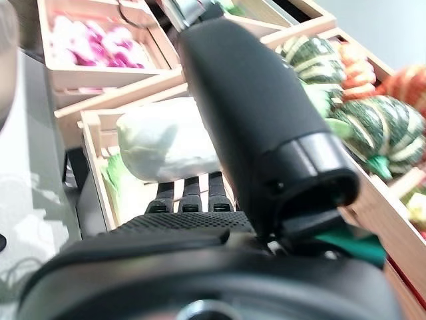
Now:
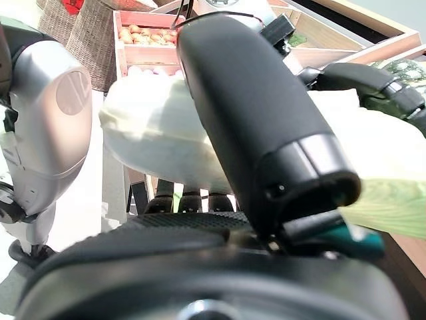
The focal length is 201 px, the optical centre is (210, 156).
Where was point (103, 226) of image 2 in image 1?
[36, 199]
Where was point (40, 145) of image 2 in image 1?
out of view
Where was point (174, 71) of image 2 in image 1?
[111, 27]
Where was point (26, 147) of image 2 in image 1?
out of view
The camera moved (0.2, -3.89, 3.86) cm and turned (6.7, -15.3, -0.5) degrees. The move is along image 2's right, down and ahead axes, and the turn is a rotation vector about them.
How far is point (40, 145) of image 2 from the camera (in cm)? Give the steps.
Same point in image 1: out of view, so can't triangulate
Estimated depth ~ 26.0 cm
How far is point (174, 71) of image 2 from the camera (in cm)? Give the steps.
Same point in image 1: (111, 27)
Lens distortion: small
Corrected for the turn = (111, 27) rotated by (-6.7, 15.3, 0.5) degrees = (176, 66)
Parallax in y = 66 - 71 = -5 px, too small to triangulate
Estimated depth ~ 86.7 cm
